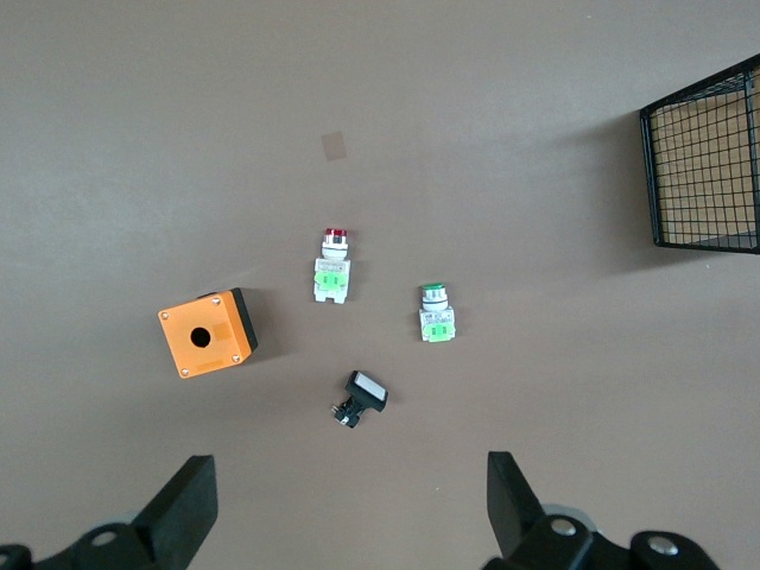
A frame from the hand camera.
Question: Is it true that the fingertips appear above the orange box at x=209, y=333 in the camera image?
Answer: No.

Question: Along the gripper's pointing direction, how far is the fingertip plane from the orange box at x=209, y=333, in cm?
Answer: Still 32.8 cm.

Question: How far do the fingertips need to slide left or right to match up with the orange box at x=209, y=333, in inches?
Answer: I'd say 7.0 in left.

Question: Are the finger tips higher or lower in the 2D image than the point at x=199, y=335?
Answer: In the 2D image, the finger tips appear lower than the point at x=199, y=335.

